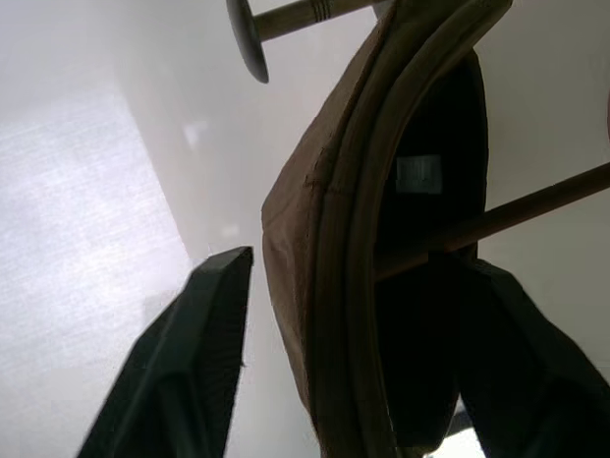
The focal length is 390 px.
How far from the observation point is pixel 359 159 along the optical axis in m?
0.081

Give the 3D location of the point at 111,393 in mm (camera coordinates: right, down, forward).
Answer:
(-31, 26, 61)

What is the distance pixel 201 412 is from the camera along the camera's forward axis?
65 mm

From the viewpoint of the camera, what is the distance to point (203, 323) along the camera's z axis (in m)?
0.068

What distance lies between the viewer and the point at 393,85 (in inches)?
3.34

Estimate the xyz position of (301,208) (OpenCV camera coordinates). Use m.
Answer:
(-0.001, -0.004, 0.083)

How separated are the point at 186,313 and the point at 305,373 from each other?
0.091ft

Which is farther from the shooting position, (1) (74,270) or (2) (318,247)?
(1) (74,270)

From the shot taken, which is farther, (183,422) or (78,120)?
(78,120)

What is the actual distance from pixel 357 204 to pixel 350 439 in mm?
47

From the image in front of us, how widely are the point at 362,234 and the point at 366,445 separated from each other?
0.042 metres

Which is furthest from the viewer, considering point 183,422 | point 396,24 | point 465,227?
point 465,227

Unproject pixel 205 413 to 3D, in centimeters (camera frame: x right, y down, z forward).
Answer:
(-1.7, 3.2, 6.6)

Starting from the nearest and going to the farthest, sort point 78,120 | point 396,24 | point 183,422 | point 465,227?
point 183,422, point 396,24, point 465,227, point 78,120

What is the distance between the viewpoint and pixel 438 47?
8.8 cm

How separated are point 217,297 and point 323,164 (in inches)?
1.34

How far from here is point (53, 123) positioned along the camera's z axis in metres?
0.489

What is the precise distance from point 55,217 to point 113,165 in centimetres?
9.9

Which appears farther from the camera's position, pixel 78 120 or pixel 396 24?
pixel 78 120

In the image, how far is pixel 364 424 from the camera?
77mm

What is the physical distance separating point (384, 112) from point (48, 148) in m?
0.539

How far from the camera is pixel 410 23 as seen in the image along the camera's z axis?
88mm

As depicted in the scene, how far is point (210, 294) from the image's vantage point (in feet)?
0.247
